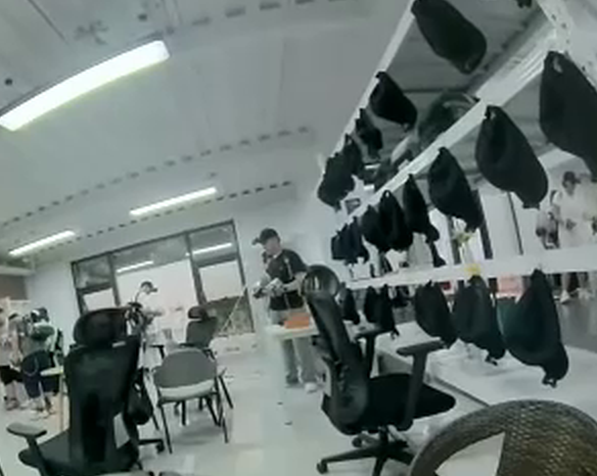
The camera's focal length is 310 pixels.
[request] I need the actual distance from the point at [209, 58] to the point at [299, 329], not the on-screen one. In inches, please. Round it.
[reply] around 87 inches
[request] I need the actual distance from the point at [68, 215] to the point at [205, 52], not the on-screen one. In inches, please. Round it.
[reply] around 117 inches
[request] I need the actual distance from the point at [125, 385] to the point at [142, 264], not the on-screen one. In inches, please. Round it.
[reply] around 136 inches
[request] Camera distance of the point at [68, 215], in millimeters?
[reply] around 3425 millimeters
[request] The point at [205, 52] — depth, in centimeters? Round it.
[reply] around 200 centimeters
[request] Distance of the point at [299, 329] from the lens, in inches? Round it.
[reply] around 93 inches
